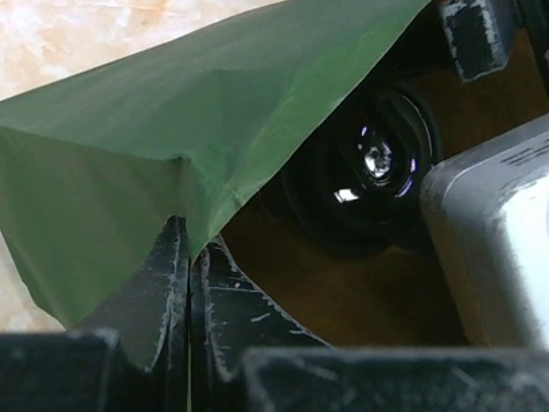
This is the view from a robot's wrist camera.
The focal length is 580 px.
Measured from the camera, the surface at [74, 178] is 7.1 inches away.
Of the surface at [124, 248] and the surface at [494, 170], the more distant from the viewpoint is the surface at [124, 248].
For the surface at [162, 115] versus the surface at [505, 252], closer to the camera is the surface at [505, 252].
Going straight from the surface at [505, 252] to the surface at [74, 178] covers 5.1 inches.
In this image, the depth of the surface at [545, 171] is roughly 3.8 inches.
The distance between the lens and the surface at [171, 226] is 5.5 inches.
